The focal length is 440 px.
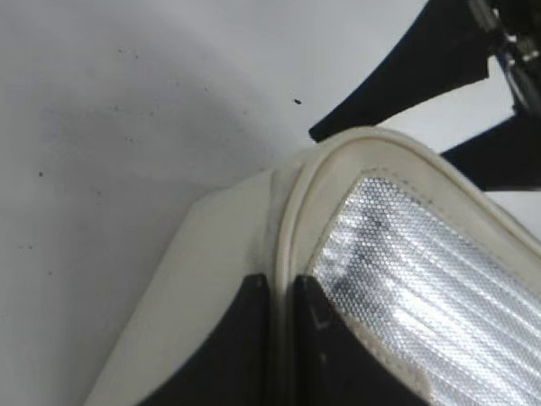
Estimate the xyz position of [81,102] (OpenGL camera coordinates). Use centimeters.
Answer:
(-9.6, 5.1, -22.5)

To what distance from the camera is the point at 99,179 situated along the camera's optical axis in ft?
0.747

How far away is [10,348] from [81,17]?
16.7 centimetres

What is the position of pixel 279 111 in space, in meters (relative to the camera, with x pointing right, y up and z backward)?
(0.005, 0.054, -0.261)

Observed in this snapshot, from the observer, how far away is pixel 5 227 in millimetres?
214

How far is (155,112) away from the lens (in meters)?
0.237

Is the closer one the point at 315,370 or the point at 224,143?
the point at 315,370

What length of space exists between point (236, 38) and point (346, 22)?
7.4 centimetres

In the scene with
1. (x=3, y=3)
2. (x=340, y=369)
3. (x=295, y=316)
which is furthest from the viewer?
(x=3, y=3)

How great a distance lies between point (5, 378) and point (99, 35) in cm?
17.5

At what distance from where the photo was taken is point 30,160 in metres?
0.217

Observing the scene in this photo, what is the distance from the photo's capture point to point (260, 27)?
0.847 feet

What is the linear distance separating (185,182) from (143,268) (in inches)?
1.97

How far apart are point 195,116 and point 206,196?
4.4 cm

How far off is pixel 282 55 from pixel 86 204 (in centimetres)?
13.9

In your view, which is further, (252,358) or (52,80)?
(52,80)

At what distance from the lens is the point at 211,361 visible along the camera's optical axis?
79mm

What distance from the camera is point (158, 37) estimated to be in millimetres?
238

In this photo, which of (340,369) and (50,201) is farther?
(50,201)

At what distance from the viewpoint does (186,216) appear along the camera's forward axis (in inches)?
9.51

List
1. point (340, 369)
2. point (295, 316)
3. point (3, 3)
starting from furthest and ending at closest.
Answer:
point (3, 3), point (295, 316), point (340, 369)

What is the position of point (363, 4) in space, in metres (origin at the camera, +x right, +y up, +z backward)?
(0.060, 0.127, -0.282)

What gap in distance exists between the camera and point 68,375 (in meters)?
0.223
